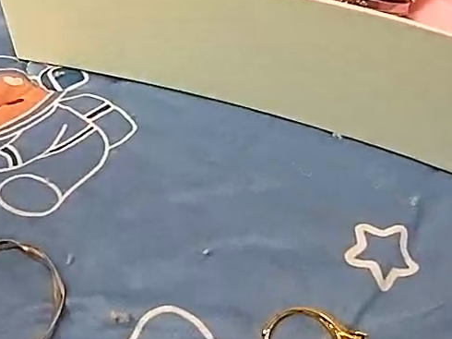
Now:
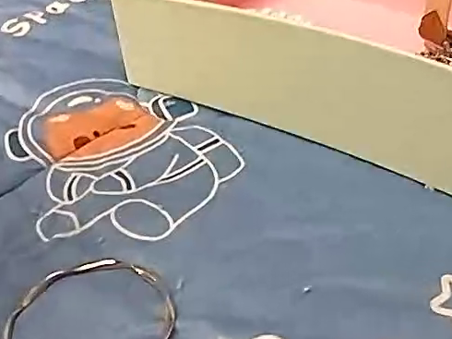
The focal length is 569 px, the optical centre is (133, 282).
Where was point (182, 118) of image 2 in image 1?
[71, 88]
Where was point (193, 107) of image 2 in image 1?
[83, 75]
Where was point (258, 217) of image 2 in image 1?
[152, 182]
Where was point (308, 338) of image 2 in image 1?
[210, 306]
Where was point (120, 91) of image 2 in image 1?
[8, 67]
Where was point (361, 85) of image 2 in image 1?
[254, 34]
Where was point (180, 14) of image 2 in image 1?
out of view
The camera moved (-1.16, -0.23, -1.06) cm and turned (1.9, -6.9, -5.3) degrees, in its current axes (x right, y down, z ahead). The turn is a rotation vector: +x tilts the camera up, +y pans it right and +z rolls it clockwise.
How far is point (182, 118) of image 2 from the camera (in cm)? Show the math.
Same point in image 1: (71, 88)
Lens distortion: too large to triangulate
Estimated depth ≈ 22.8 cm
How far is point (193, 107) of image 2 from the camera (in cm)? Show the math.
Same point in image 1: (83, 75)
Lens distortion: too large to triangulate
Estimated depth ≈ 23.3 cm
